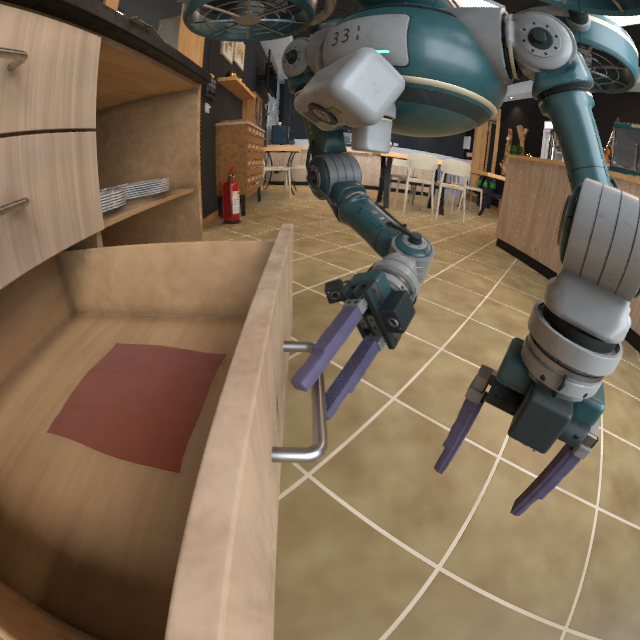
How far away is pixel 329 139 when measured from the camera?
1.465 ft

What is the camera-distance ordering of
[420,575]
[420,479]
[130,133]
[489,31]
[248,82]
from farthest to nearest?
[248,82] > [130,133] > [420,479] > [420,575] > [489,31]

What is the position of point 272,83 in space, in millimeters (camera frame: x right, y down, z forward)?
(-744, -3702, 3698)

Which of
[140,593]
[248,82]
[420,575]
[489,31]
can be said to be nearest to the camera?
[140,593]

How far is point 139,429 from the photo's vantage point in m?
0.28

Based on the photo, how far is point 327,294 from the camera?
1.300ft

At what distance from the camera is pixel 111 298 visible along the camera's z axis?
18.65 inches

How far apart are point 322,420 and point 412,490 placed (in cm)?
45.9

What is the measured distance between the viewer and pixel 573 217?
11.4 centimetres

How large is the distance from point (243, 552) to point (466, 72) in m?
0.44

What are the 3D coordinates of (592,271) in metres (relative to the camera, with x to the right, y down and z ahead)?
(0.142, -0.025, 0.111)

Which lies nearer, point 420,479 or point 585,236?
point 585,236

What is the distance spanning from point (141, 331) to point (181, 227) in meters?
0.70

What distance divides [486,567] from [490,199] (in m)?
7.24

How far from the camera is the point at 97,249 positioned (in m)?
0.42

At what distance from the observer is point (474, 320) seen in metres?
1.20

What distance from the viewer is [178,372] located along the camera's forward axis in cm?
37.3

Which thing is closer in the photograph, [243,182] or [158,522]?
[158,522]

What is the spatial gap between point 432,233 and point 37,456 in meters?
2.95

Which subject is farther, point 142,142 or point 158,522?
point 142,142

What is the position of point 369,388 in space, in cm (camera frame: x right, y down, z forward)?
(13.8, 19.1, 82.4)

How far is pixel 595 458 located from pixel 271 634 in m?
0.93

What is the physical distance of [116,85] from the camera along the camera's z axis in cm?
53.3
